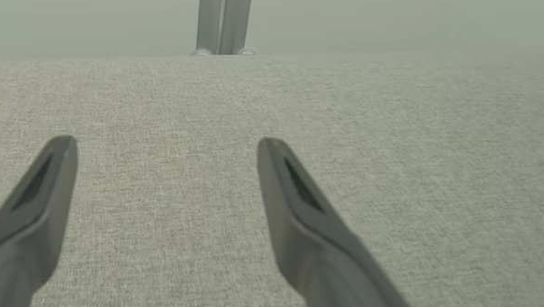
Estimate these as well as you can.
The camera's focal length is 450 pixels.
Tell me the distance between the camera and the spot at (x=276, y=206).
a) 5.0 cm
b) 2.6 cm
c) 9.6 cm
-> c) 9.6 cm
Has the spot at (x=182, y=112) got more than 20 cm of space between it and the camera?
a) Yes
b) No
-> a) Yes
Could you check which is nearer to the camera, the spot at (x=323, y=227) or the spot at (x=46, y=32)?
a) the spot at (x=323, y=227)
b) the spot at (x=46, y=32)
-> a) the spot at (x=323, y=227)
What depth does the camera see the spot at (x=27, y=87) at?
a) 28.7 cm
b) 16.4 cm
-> a) 28.7 cm
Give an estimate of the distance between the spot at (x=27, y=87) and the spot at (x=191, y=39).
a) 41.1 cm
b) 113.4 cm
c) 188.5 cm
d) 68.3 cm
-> a) 41.1 cm
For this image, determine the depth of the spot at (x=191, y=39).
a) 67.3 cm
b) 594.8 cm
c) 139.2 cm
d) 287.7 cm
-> a) 67.3 cm
